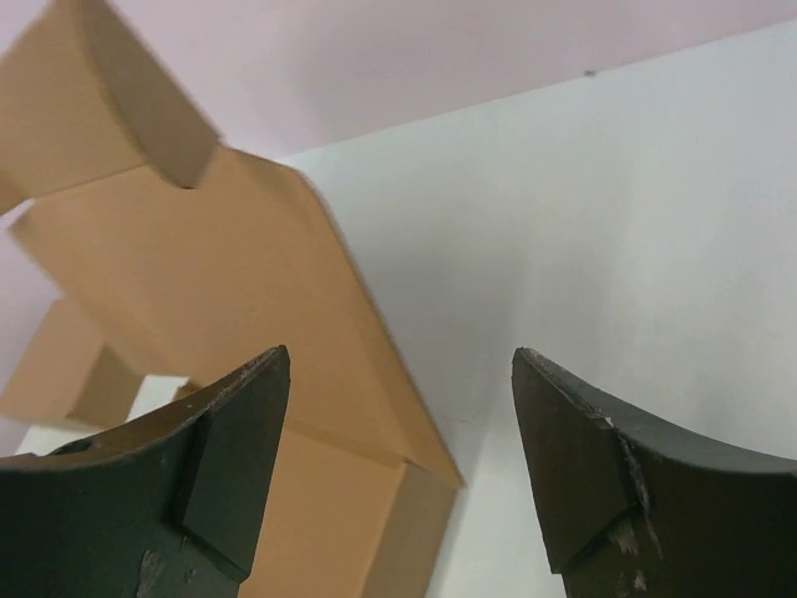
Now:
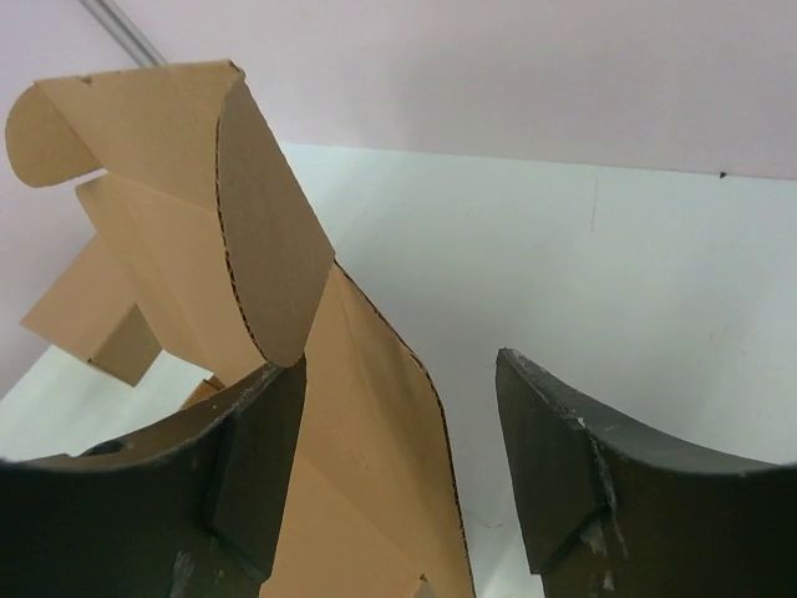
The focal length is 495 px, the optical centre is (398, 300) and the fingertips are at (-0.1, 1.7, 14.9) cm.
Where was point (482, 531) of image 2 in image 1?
[459, 427]
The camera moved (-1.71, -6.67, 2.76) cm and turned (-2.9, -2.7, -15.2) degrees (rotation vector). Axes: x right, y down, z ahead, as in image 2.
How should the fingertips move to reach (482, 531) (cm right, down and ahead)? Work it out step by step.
In image 1: (459, 427)
Lens distortion: small
Corrected for the turn = (459, 427) rotated by (2.9, 2.7, 15.2) degrees = (450, 416)
Disparity in y = 416 - 531 = -115 px
Pixels from centre = 416 - 300 = 116 px
Depth = (focal length * move down - pixels from centre * move ahead) / disparity = (495 * (-6.67) - 116 * 2.76) / (-115) = (-3301.65 - 320.16) / (-115) = -3621.81 / (-115) = 31.5 cm
Right of the camera ≈ 5.4 cm
Down from the camera ≈ 14.9 cm
Offset = (right, down, depth) - fingertips = (5.4, 14.9, 31.5) - (-0.1, 1.7, 14.9) = (5.5, 13.2, 16.6) cm
Would the fingertips close on that exact spot? no
